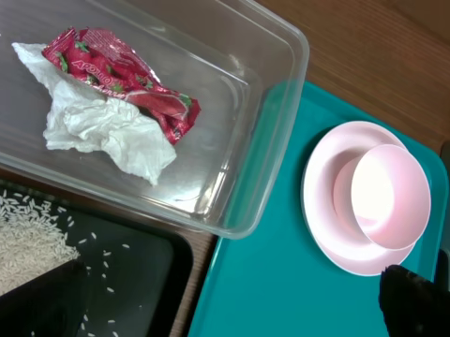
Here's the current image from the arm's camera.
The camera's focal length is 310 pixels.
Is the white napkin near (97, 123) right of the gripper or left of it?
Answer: left
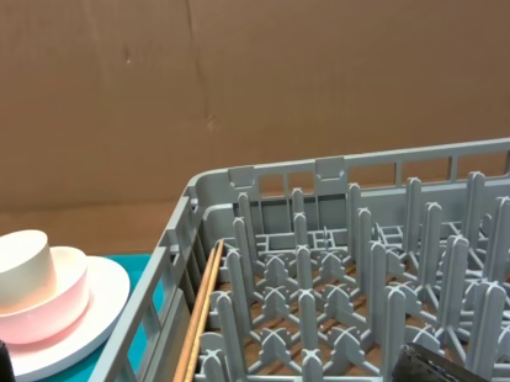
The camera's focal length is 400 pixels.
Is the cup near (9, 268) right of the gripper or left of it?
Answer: left
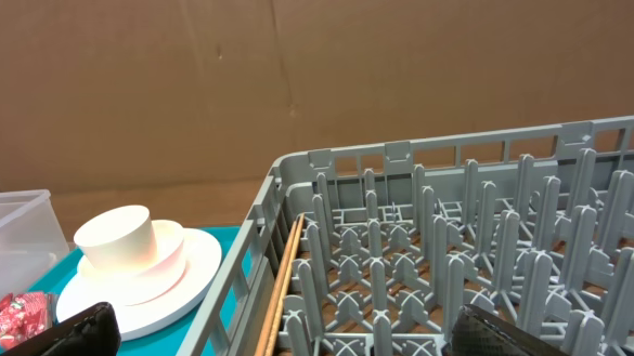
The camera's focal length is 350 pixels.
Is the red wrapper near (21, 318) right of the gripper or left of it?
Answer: left
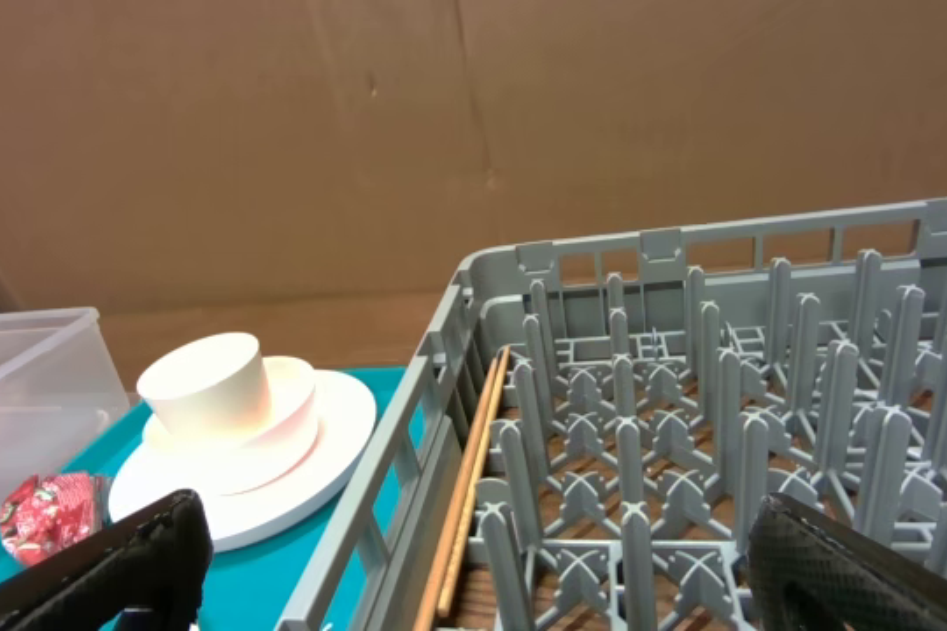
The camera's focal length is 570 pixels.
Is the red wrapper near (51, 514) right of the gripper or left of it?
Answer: left
